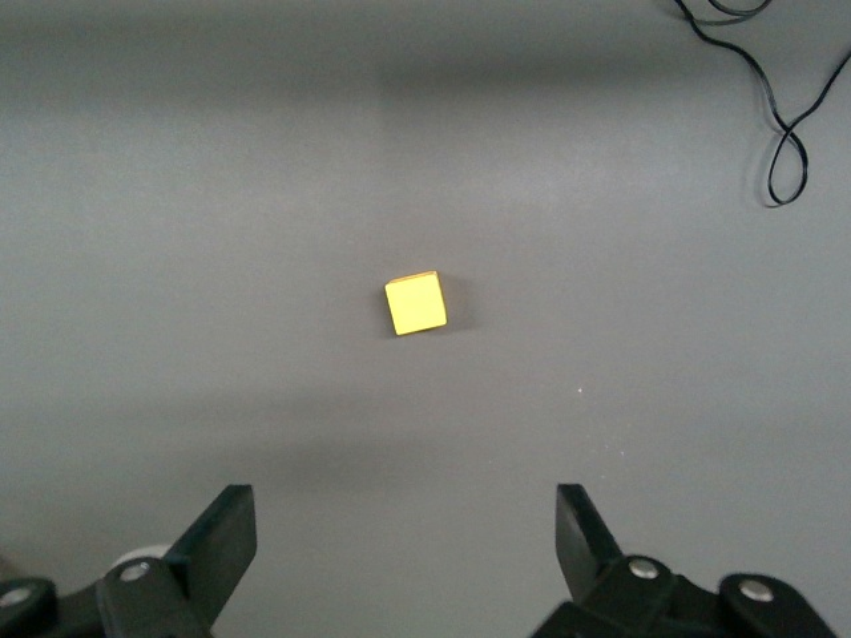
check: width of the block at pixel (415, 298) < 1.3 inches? no
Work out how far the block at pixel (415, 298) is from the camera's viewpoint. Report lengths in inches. 19.2 inches
